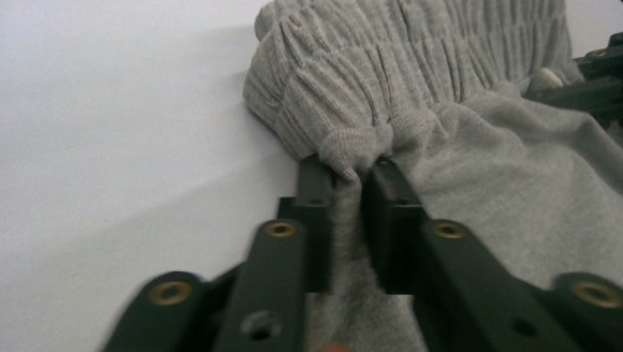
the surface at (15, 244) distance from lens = 10.3 centimetres
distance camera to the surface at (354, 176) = 10.1 centimetres
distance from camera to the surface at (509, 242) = 13.5 centimetres
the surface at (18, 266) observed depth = 10.1 centimetres
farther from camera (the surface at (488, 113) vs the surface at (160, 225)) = the surface at (488, 113)
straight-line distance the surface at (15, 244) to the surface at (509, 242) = 18.3 centimetres
